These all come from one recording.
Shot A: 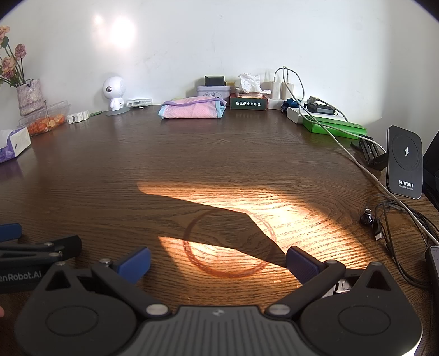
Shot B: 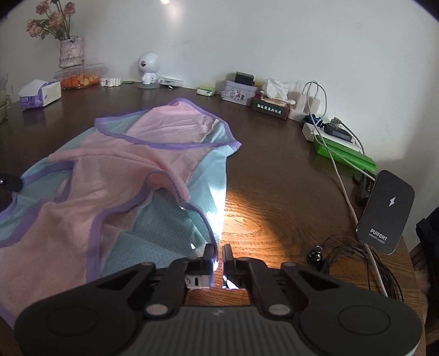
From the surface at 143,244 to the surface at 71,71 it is 93.4 centimeters.
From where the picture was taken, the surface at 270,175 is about 29.9 centimeters away.
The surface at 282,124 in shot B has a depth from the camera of 51.1 centimeters.
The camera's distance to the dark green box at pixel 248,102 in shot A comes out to 55.6 centimeters.
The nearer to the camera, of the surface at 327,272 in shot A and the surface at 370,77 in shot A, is the surface at 327,272 in shot A.
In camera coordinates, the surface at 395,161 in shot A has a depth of 18.5 centimeters.
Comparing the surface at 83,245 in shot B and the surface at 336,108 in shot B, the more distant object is the surface at 336,108 in shot B.
